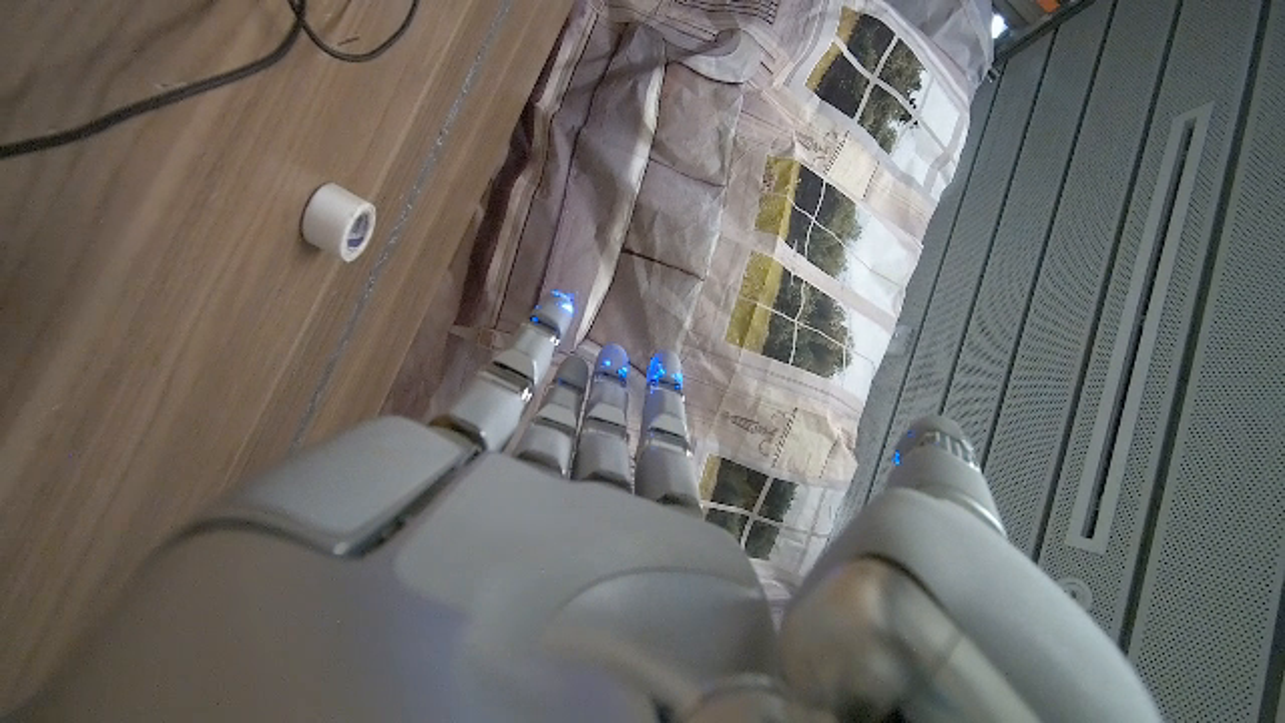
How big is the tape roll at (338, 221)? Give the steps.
Real span ≈ 4.0 cm
Opposite edges: (323, 251), (352, 194)
Span in pixels = sqrt((352 - 323)^2 + (251 - 194)^2) = 64 px
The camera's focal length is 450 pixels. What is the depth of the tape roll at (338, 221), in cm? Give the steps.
Depth = focal length * real span / span in pixels = 450 * 4.0 / 64 = 28.1 cm
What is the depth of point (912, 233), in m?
0.980
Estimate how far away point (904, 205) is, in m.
0.978
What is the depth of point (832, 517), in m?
0.882
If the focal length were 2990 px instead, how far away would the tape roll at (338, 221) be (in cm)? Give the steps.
Depth = focal length * real span / span in pixels = 2990 * 4.0 / 64 = 186.9 cm
